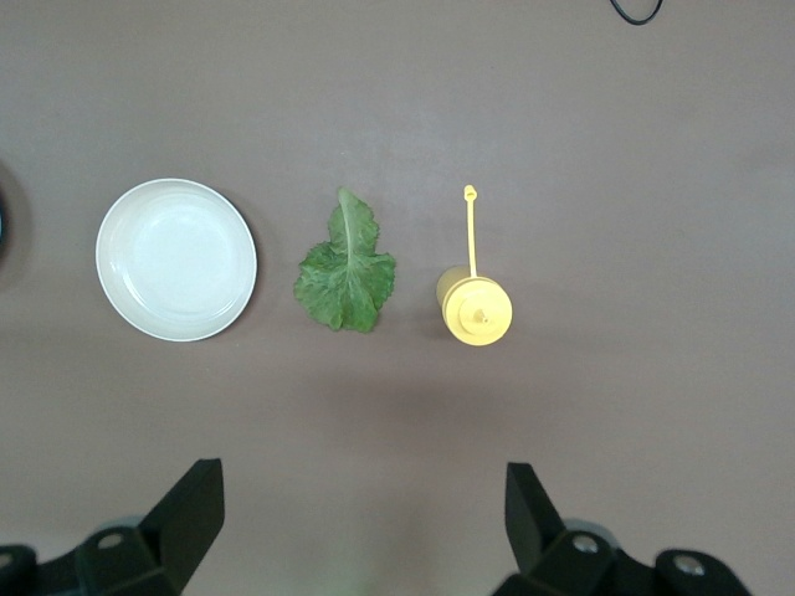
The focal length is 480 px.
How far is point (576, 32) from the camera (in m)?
0.557
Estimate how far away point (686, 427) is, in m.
0.622
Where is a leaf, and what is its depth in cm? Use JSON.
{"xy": [343, 286], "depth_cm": 59.6}
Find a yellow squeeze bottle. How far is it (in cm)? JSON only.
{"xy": [476, 307], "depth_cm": 43.5}
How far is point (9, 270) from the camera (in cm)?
61.2
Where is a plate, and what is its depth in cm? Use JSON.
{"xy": [175, 245], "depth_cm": 59.7}
